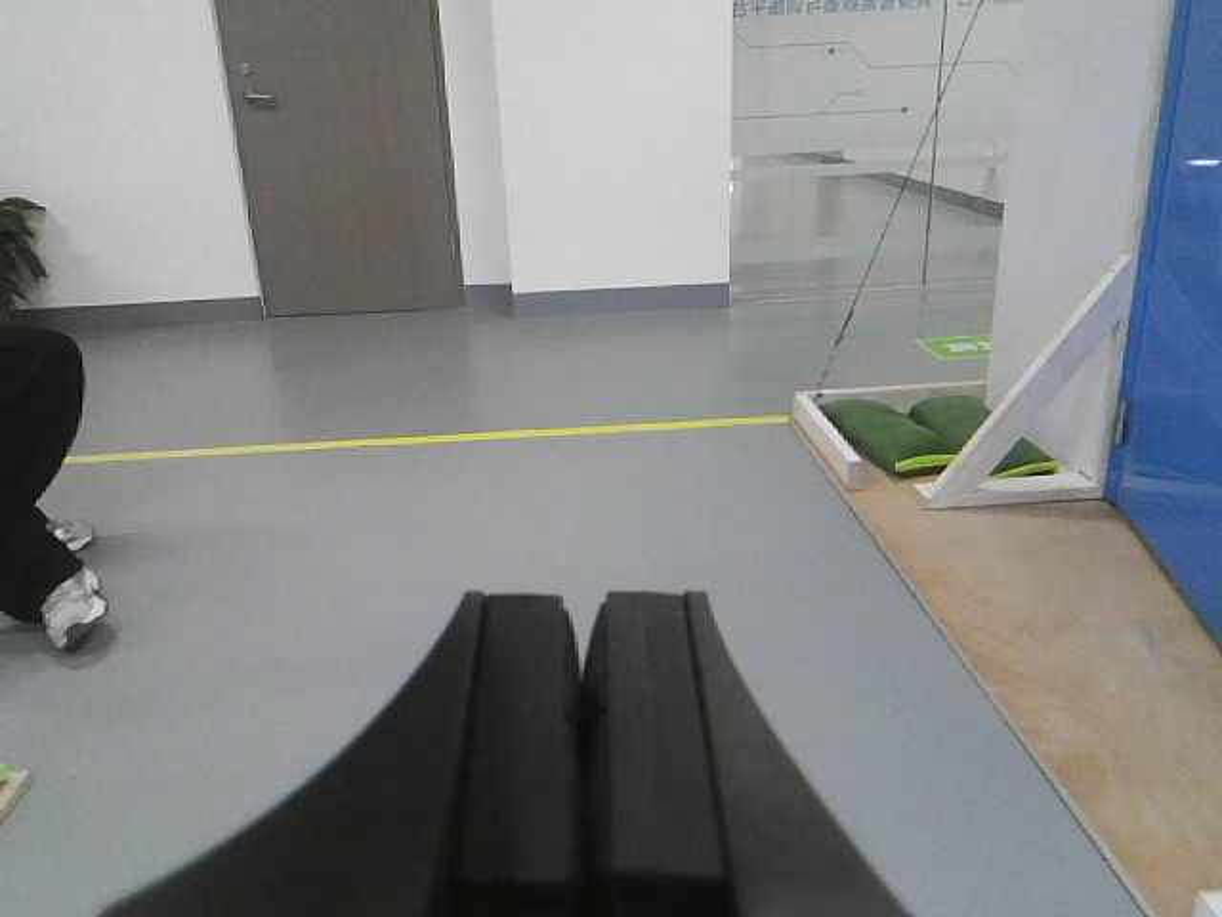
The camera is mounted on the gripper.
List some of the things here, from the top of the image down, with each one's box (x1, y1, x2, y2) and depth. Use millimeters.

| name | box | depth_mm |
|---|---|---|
| gray door | [216, 0, 462, 315] | 4090 |
| blue door | [1107, 0, 1222, 636] | 1890 |
| white wooden frame | [916, 254, 1134, 508] | 2173 |
| green sandbag | [909, 395, 1060, 478] | 2512 |
| green sandbag | [819, 399, 955, 478] | 2404 |

